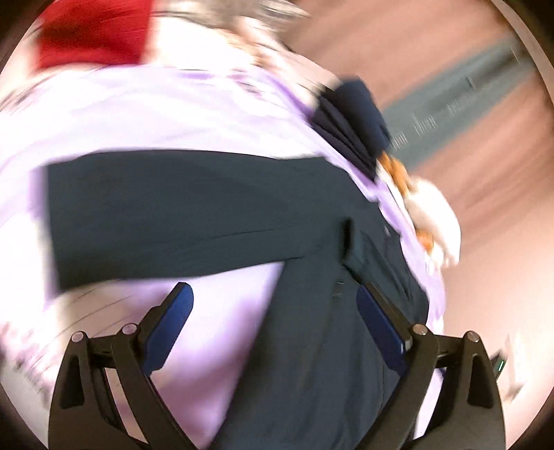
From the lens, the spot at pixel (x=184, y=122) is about 26 cm away.
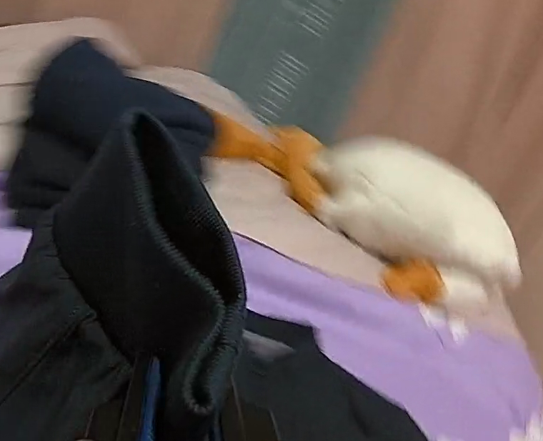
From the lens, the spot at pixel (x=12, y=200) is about 54 cm away.
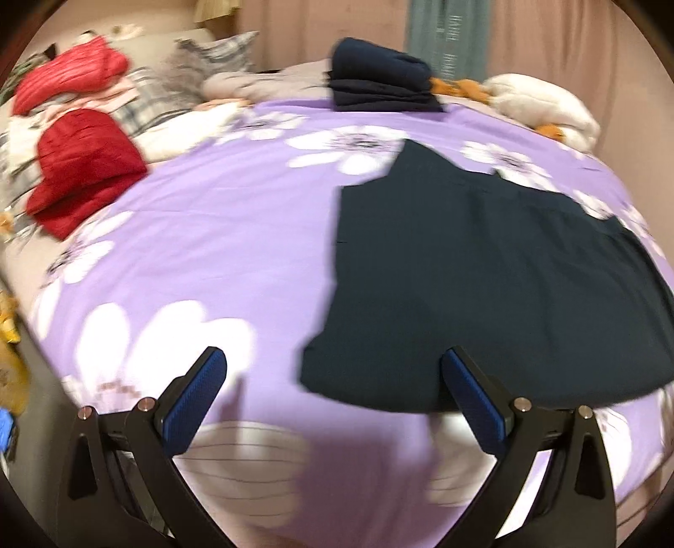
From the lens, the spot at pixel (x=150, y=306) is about 16 cm away.
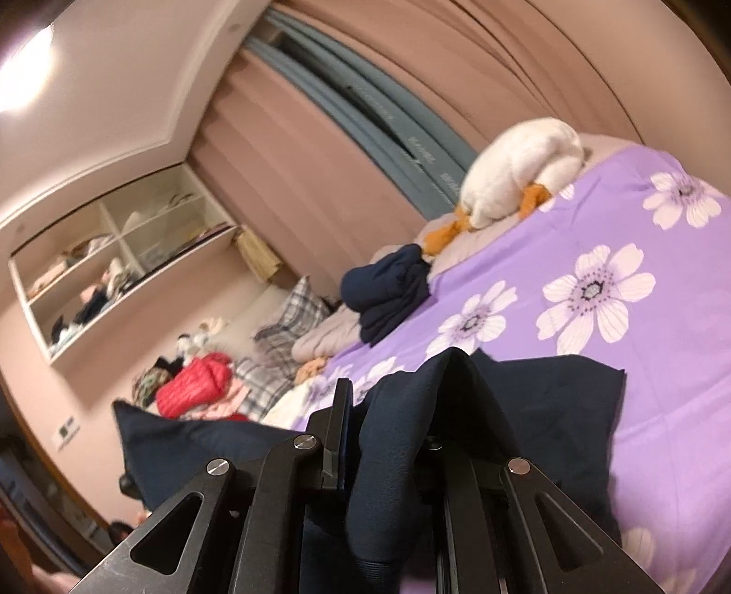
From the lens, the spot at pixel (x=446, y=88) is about 104 cm away.
